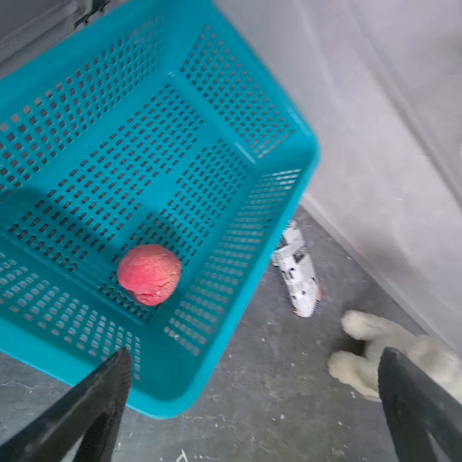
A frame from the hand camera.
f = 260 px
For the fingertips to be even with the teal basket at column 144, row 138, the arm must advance 282 mm.
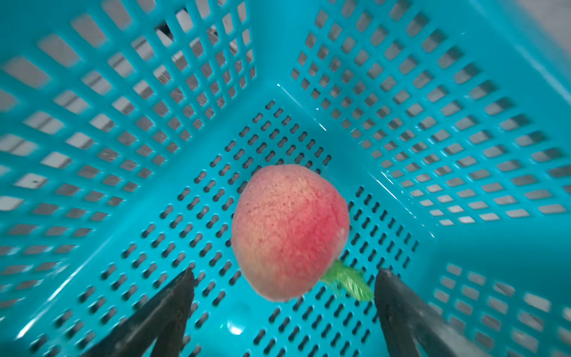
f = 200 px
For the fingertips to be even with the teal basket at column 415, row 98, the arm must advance 56 mm.
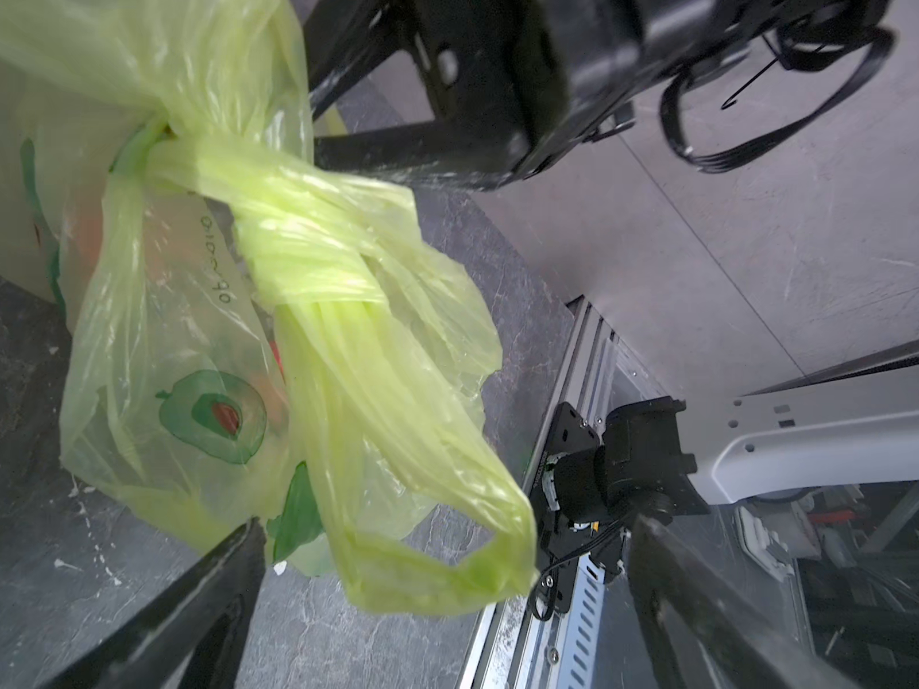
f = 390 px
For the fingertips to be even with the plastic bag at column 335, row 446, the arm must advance 10 mm.
